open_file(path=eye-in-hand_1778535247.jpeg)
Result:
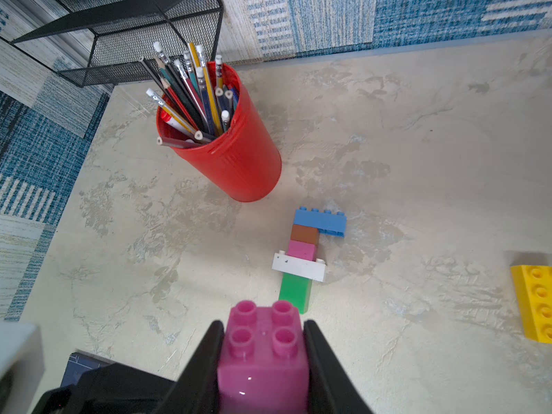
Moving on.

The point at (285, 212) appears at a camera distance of 35.0 cm.
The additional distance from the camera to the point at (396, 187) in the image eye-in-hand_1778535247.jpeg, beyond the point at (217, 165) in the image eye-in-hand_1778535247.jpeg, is 5.8 cm.
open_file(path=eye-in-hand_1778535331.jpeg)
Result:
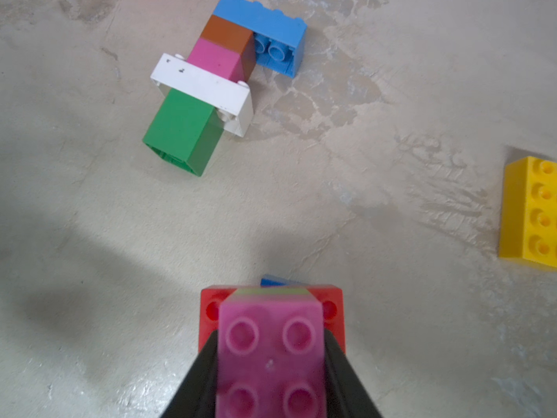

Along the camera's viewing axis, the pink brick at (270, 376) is 7.6 cm out.
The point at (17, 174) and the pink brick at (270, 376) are 23.4 cm apart.
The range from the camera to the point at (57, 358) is 17.2 cm.
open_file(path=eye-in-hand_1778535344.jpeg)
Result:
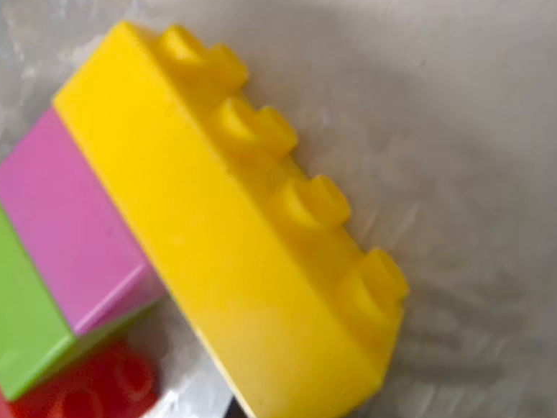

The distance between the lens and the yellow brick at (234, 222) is 7.5 cm.
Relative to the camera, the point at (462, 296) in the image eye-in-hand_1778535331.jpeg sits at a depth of 18.5 cm.
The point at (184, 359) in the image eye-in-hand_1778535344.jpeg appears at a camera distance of 11.6 cm.
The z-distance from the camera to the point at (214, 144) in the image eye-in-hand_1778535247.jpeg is 23.4 cm.
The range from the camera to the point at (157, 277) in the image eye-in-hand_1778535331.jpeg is 18.2 cm.
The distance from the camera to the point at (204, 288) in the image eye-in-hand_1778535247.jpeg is 35.1 cm.
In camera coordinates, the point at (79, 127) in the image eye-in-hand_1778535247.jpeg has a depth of 56.6 cm.
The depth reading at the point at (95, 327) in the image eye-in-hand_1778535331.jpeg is 17.6 cm.
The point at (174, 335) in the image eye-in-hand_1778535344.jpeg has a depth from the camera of 11.6 cm.
